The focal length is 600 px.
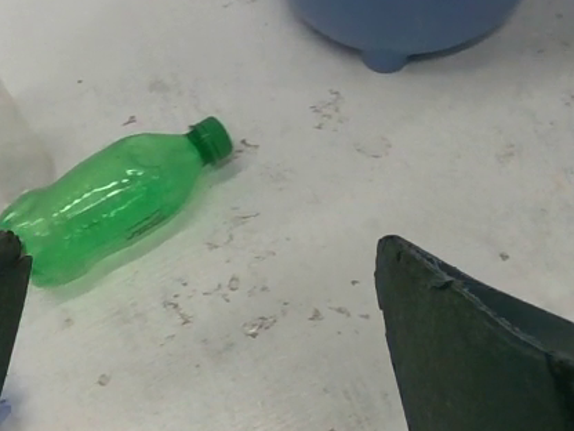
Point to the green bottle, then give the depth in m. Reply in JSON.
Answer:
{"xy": [111, 199], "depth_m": 0.362}

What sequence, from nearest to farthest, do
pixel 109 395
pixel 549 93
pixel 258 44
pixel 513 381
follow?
pixel 513 381
pixel 109 395
pixel 549 93
pixel 258 44

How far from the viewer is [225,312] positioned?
37.9 centimetres

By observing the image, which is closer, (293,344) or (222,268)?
(293,344)

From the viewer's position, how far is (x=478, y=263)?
1.280ft

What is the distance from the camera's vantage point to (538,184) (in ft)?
1.361

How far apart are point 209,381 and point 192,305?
49 millimetres

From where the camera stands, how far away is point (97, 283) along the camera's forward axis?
0.390 meters

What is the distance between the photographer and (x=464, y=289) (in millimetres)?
108

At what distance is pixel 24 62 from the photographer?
48.7 cm

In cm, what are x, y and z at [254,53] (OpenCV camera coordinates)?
(-2.7, -13.3, 48.1)

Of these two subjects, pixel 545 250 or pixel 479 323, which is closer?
pixel 479 323

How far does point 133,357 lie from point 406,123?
0.250 meters

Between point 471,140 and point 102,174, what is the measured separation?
0.255m

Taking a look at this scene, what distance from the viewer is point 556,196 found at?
0.410 m

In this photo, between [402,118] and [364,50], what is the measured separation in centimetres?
5.9

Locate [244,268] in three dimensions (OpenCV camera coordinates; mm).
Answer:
(-29, 34, 393)

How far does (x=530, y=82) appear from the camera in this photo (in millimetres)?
455
